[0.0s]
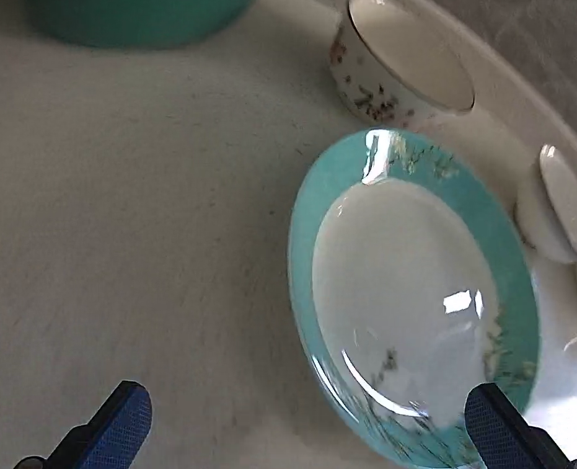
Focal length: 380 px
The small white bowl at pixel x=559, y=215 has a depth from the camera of thirty-one centimetres.
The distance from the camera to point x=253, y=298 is twenty-two centimetres.
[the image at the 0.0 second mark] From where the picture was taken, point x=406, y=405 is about twenty-three centimetres away.
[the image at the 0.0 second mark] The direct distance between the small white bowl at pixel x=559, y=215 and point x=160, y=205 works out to thirty-four centimetres.
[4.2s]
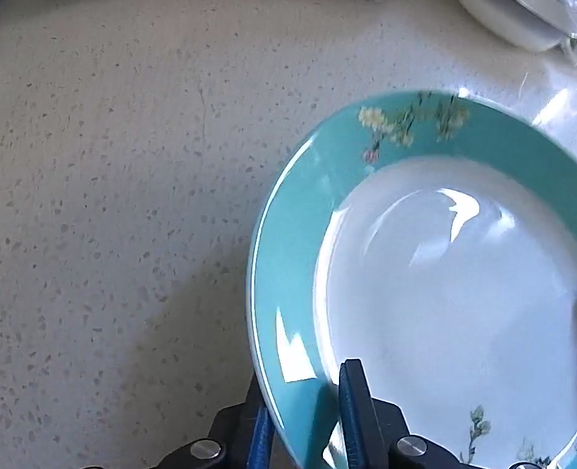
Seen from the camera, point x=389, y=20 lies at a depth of thirty-one centimetres.
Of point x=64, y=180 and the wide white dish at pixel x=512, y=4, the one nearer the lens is point x=64, y=180.
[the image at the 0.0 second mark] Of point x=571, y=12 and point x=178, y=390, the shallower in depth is point x=178, y=390.
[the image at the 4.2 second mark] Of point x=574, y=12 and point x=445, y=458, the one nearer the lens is point x=445, y=458.
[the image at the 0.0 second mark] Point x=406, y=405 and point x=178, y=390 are fifteen centimetres apart.
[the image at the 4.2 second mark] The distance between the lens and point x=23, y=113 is twenty centimetres.
